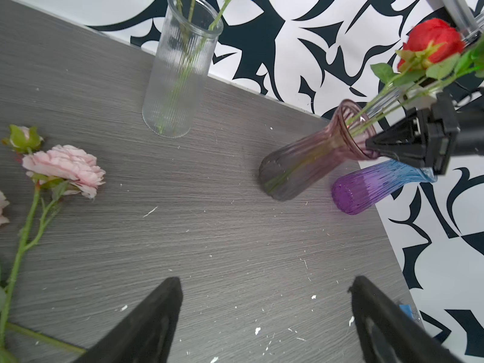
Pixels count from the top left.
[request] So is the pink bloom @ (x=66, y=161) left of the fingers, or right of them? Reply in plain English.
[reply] The pink bloom @ (x=66, y=161)? left.
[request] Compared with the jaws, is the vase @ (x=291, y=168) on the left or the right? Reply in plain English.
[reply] Hmm, right.
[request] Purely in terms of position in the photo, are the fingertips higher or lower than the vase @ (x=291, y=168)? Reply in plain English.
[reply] The fingertips are lower in the photo.
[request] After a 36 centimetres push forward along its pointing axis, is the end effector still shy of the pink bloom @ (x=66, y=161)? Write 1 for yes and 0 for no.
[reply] 0
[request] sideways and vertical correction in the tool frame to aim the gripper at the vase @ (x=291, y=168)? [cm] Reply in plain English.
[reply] Go 5.8 centimetres right and 7.8 centimetres down.
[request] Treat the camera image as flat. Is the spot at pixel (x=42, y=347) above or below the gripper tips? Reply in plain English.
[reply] In the camera image, the spot at pixel (x=42, y=347) is below the gripper tips.
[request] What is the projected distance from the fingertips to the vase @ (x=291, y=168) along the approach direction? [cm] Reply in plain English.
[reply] The vase @ (x=291, y=168) is 29.0 centimetres ahead.
